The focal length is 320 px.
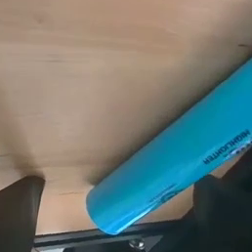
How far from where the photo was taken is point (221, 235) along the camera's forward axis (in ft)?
0.292

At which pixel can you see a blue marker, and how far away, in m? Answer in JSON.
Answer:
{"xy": [246, 121], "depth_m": 0.088}

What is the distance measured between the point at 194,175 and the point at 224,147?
0.040 ft

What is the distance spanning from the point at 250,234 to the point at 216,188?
20mm

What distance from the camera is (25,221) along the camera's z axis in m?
0.084

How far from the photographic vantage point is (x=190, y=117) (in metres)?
0.095

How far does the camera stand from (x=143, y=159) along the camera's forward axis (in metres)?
0.102

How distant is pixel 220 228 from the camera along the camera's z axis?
8.9 cm

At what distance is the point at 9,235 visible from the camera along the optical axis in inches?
2.81

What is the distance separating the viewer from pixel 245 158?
135 millimetres

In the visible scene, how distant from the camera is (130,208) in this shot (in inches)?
4.16

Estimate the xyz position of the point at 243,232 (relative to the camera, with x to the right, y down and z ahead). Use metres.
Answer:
(0.028, 0.026, 0.079)

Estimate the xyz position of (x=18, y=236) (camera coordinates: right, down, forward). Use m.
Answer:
(-0.028, 0.029, 0.078)
